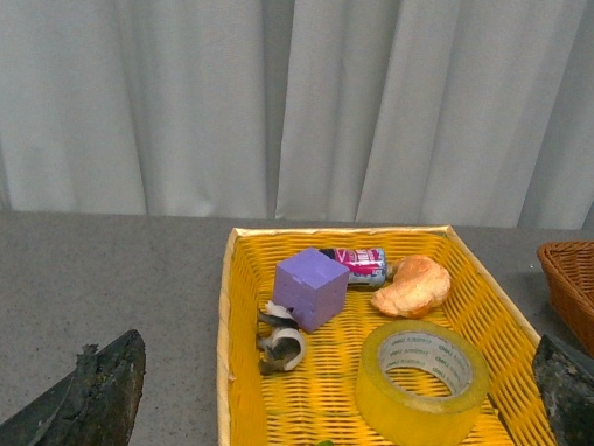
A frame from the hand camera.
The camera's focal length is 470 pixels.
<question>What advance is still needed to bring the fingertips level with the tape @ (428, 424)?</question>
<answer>Approximately 6.9 inches.</answer>
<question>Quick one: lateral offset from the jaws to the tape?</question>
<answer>Maybe 3.9 inches right.</answer>
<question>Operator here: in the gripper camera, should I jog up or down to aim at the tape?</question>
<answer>Down, in the image.</answer>
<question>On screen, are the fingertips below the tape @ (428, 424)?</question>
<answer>No.</answer>
